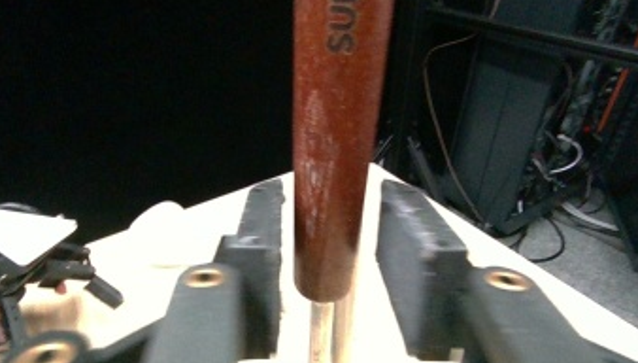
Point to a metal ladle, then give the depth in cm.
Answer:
(335, 116), 7.6 cm

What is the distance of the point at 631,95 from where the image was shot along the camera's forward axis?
155.5cm

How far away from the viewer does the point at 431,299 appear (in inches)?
3.04

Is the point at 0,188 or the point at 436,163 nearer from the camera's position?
the point at 0,188

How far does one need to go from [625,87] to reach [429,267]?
1.871 meters

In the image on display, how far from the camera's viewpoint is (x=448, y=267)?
76 mm

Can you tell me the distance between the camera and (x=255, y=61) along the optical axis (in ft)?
3.848

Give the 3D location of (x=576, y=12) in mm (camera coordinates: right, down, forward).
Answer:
(666, -439, 1107)

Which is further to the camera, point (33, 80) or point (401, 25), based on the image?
point (401, 25)

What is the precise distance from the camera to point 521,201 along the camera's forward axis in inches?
60.76

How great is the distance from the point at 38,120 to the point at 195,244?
657 mm

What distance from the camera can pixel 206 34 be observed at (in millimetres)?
1052

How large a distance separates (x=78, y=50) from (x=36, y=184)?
351 millimetres

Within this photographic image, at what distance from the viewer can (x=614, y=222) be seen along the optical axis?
1.673 meters

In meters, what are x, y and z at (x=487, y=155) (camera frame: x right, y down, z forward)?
(0.569, -0.086, 1.431)

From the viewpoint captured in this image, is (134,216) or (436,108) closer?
(134,216)

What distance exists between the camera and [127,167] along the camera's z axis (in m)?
1.086

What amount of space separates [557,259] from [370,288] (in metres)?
1.318
